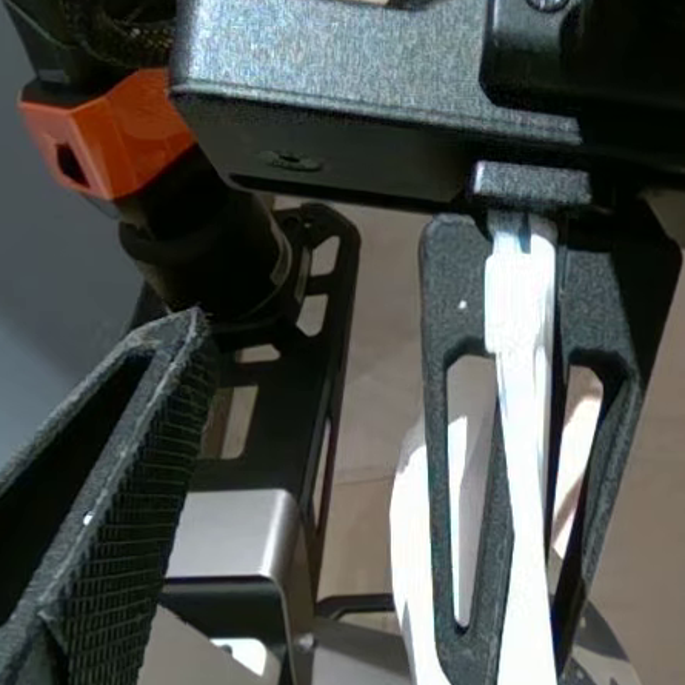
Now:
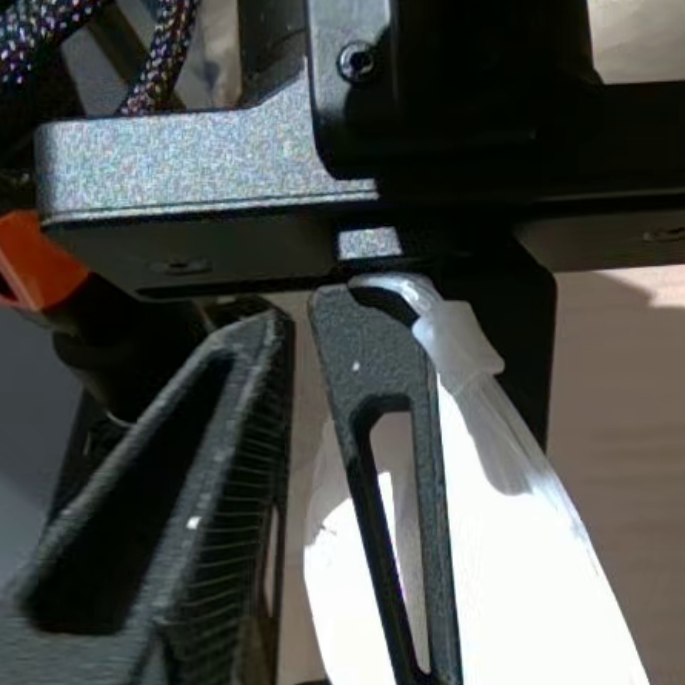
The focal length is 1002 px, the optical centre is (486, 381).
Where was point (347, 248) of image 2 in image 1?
moved
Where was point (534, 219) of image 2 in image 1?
moved
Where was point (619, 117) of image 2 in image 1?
moved
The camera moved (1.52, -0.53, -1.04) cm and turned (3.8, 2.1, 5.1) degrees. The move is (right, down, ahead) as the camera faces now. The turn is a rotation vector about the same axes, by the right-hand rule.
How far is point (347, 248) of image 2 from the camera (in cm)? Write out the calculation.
In image 1: it moved, so can't triangulate
Depth by eye ~ 15.4 cm
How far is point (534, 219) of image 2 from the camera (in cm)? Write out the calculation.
In image 1: it moved, so can't triangulate
Depth by eye ~ 15.8 cm
